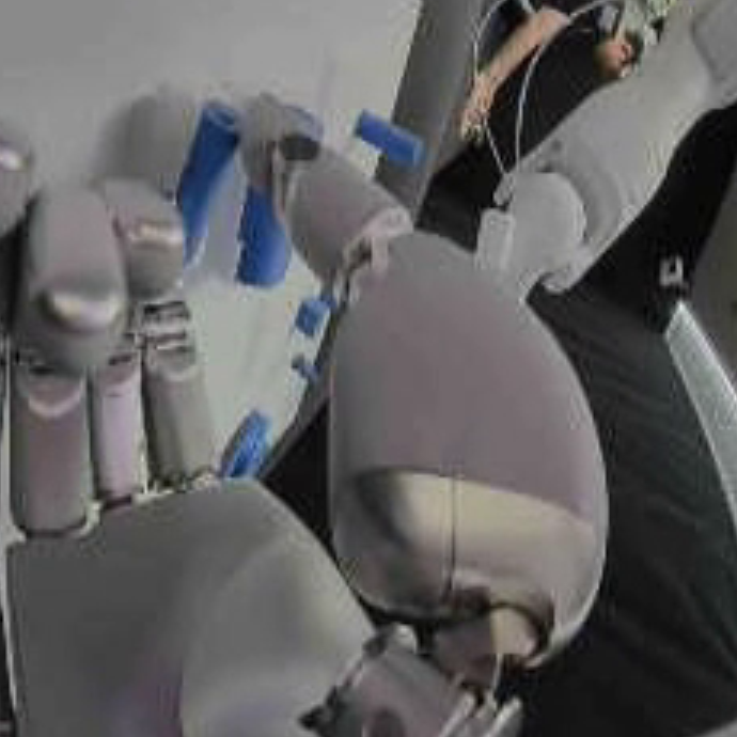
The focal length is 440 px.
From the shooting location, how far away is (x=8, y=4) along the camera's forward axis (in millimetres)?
56

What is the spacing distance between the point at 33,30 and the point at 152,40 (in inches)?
1.57

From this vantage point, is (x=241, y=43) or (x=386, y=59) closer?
(x=241, y=43)

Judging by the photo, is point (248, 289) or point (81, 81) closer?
point (81, 81)

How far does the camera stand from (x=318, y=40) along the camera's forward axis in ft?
0.594

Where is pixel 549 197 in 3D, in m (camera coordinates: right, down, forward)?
(0.183, -0.122, 0.404)

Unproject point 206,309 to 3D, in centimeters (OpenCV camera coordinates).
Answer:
(-7.7, -2.2, 19.7)

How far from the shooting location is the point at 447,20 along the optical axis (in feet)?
1.343

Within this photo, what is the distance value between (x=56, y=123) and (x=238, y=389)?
0.214m

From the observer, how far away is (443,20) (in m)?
0.393

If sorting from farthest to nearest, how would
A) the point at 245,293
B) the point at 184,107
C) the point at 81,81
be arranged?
the point at 245,293 → the point at 184,107 → the point at 81,81

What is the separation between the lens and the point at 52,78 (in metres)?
0.076

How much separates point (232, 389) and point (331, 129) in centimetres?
14.7

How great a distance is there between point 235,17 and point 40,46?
76mm

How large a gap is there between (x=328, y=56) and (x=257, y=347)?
15.8 centimetres

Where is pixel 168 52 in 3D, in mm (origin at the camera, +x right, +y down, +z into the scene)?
(-59, -77, 106)

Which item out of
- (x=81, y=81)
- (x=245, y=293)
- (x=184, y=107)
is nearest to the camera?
(x=81, y=81)

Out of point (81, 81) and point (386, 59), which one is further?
point (386, 59)

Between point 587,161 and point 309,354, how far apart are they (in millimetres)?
325

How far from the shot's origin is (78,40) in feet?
0.253

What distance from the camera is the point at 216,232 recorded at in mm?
175

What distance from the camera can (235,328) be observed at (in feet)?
0.779

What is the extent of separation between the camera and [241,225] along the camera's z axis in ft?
0.543
